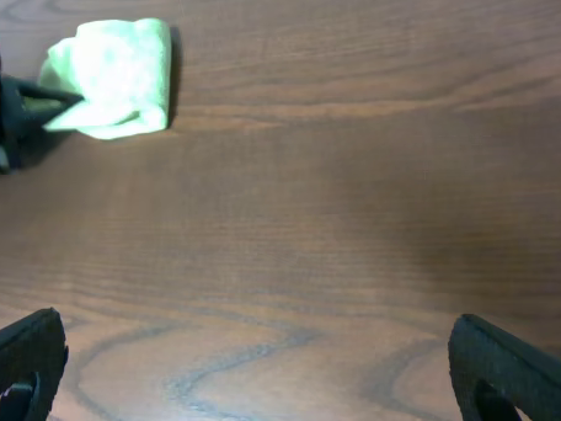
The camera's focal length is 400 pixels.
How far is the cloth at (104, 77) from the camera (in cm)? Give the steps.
Physical span ≈ 12.8 cm
Endpoints: (104, 21), (104, 138)
Span in pixels = 138 - 21 = 117 px
Distance = focal length × physical span / span in pixels = 400 × 12.8 / 117 = 43.8 cm
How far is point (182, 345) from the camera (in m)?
0.303
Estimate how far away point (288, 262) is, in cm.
30.8
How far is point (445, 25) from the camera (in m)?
0.361
